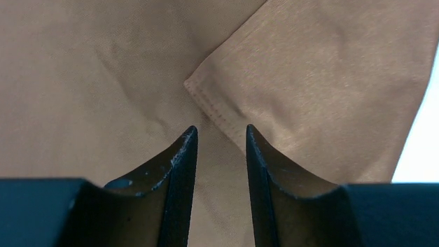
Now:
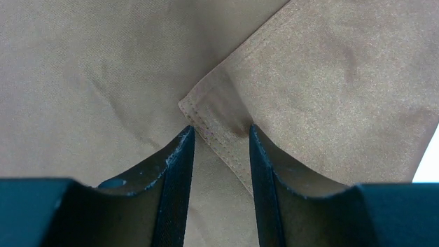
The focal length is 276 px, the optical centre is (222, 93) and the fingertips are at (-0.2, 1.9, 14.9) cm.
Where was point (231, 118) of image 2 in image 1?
[234, 95]
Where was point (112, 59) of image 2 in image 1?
[121, 41]
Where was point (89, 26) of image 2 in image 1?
[100, 10]
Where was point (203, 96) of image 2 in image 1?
[207, 74]
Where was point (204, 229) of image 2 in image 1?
[210, 204]
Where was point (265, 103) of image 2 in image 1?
[265, 80]
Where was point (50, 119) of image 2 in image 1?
[62, 99]
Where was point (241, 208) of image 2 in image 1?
[245, 182]
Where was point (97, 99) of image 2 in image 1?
[107, 79]
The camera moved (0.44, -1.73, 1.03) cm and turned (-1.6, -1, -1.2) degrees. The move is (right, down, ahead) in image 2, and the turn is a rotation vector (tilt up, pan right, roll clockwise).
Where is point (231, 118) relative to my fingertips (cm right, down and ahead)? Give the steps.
Match in image 1: (234, 95)
Lens distortion: small
With the camera's turn undone = (234, 95) rotated by (1.6, 1, 1.2) degrees = (239, 88)
Disparity in y = 88 − 118 = -30 px
Pixels from centre = 88 − 93 = -5 px
Depth = (focal length × move down − pixels from centre × move ahead) ÷ disparity = (276 × (-1.73) − (-5) × 1.03) ÷ (-30) = (-477.48 − (-5.15)) ÷ (-30) = -472.33 ÷ (-30) = 15.7 cm
Right of the camera = (x − centre x) × depth ÷ focal length = (231 − 222) × 15.7 ÷ 276 = 0.5 cm
Down from the camera = (y − centre y) × depth ÷ focal length = (118 − 93) × 15.7 ÷ 276 = 1.4 cm
Offset = (right, down, depth) − fingertips = (0.5, 1.4, 15.7) − (-0.2, 1.9, 14.9) = (0.7, -0.5, 0.8) cm
If I closed now, would that point be between the fingertips? maybe
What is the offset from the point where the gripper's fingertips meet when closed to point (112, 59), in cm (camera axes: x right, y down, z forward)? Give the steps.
Match in image 1: (121, 41)
Lens distortion: small
With the camera's turn undone = (121, 41) rotated by (1.6, 1, 1.2) degrees = (127, 31)
Disparity in y = 31 − 59 = -28 px
Pixels from centre = 31 − 93 = -62 px
Depth = (focal length × move down − pixels from centre × move ahead) ÷ disparity = (276 × (-1.73) − (-62) × 1.03) ÷ (-28) = (-477.48 − (-63.86)) ÷ (-28) = -413.62 ÷ (-28) = 14.8 cm
Right of the camera = (x − centre x) × depth ÷ focal length = (112 − 222) × 14.8 ÷ 276 = -5.9 cm
Down from the camera = (y − centre y) × depth ÷ focal length = (59 − 93) × 14.8 ÷ 276 = -1.8 cm
Offset = (right, down, depth) − fingertips = (-5.9, -1.8, 14.8) − (-0.2, 1.9, 14.9) = (-5.7, -3.7, -0.1) cm
If I closed now, would that point be between the fingertips? no
